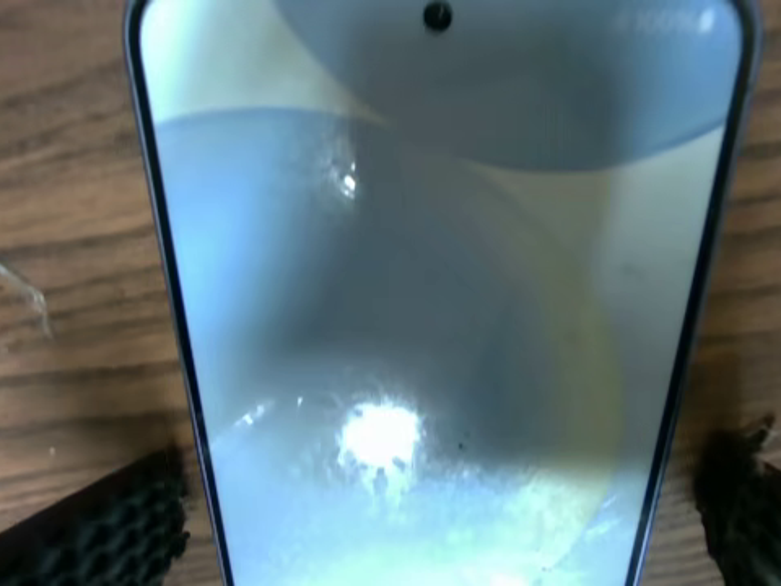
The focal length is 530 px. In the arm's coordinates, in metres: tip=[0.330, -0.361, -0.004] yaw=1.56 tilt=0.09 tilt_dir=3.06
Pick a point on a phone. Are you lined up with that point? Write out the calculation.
Phone: at (441, 163)
Going straight down, the gripper lands at: (420, 481)
Offset right in the image: about 0.002 m
Offset up in the image: about 0.057 m
Image right, in the arm's axes = (cos(yaw), sin(yaw)) = (cos(1.56), sin(1.56)) = (0.011, 1.000)
Image up, in the arm's axes = (-sin(yaw), cos(yaw)) = (-1.000, 0.011)
Move = offset right * image right + offset up * image up = 0.002 * (0.011, 1.000) + 0.057 * (-1.000, 0.011) = (-0.057, 0.003) m
Target = tip + move = (0.330, -0.361) + (-0.057, 0.003) = (0.273, -0.358) m
Distance to move = sqrt((-0.057)^2 + 0.003^2) = 0.057 m
Lined up (within 0.02 m)? 0.057 >= 0.02, so no
